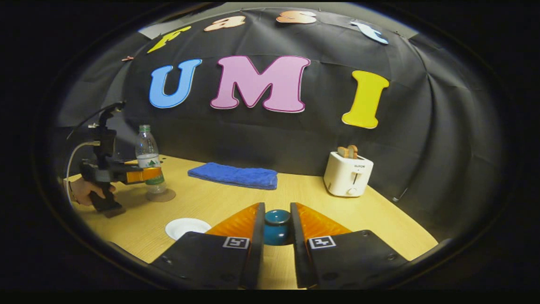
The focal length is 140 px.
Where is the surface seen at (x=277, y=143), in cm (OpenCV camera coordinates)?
(2.8, -3.9, 55.6)

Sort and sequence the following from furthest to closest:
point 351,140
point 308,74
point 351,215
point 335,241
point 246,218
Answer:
point 351,140 → point 308,74 → point 351,215 → point 246,218 → point 335,241

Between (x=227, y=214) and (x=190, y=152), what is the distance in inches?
18.16

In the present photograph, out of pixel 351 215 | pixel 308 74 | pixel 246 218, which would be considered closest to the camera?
pixel 246 218

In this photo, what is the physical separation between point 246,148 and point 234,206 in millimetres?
299

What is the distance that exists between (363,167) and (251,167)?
43.7 cm

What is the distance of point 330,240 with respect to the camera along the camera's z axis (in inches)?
2.41

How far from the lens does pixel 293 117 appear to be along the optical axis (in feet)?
1.68

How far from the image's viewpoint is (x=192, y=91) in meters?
0.49

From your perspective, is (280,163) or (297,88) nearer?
(297,88)

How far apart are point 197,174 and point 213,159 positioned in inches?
6.11

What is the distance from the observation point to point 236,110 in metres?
0.52

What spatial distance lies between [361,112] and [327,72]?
22.8 centimetres

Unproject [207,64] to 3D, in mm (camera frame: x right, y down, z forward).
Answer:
(-276, -434, 439)

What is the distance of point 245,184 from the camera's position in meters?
0.46

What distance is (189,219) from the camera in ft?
0.71

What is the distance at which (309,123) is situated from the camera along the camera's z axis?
0.51 m

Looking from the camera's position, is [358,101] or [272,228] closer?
[272,228]

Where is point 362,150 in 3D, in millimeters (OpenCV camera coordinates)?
(400, -14, 518)

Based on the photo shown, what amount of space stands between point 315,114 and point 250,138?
0.27 metres

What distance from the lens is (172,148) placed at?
0.61m

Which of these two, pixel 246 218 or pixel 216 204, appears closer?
pixel 246 218

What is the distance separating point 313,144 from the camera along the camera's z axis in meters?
0.54
